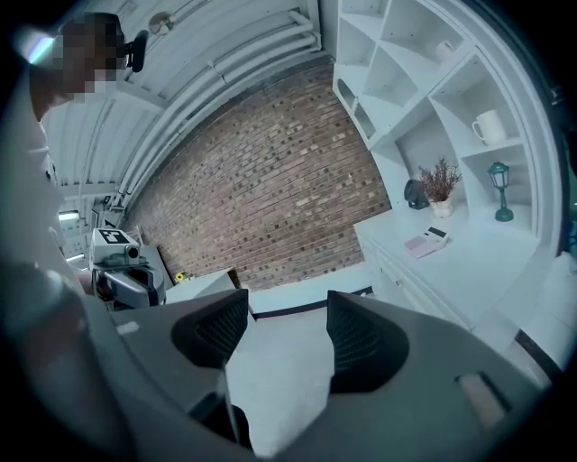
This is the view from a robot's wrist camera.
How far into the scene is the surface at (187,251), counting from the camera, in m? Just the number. 1.664
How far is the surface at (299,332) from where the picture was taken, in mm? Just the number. 1122
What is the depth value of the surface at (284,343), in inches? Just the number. 41.4
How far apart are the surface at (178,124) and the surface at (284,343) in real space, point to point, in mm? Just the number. 2600
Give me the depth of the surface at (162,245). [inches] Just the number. 70.8
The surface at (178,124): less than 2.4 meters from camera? yes
